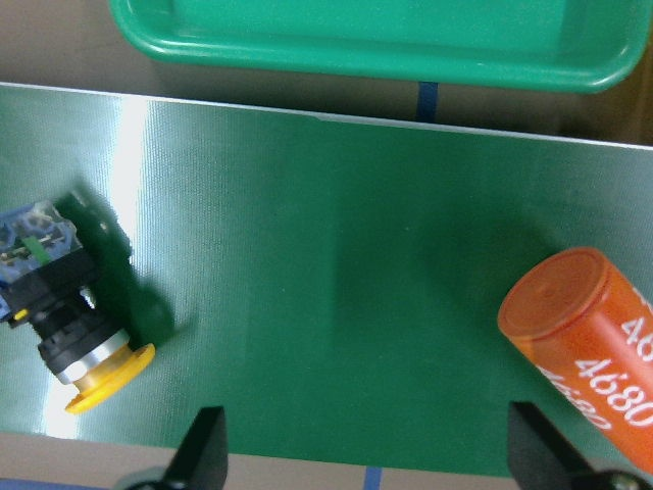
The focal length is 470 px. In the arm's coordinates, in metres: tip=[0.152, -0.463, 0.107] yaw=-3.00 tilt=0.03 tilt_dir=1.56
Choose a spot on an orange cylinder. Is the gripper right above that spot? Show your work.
Orange cylinder: at (574, 315)
Where the gripper would land: (356, 364)
Gap right in the image ≈ 0.068 m
Gap up in the image ≈ 0.034 m
Image right, in the arm's axes = (cos(yaw), sin(yaw)) = (cos(-3.00), sin(-3.00)) = (-0.990, -0.141)
Image up, in the arm's axes = (-sin(yaw), cos(yaw)) = (0.141, -0.990)
Move = gap right × image right + gap up × image up = 0.068 × (-0.990, -0.141) + 0.034 × (0.141, -0.990) = (-0.063, -0.043) m
Target = tip + move = (0.152, -0.463) + (-0.063, -0.043) = (0.089, -0.506) m
Distance to move = √((-0.063)² + (-0.043)²) = 0.076 m
Lined up (within 0.02 m)? 0.076 ≥ 0.02, so no
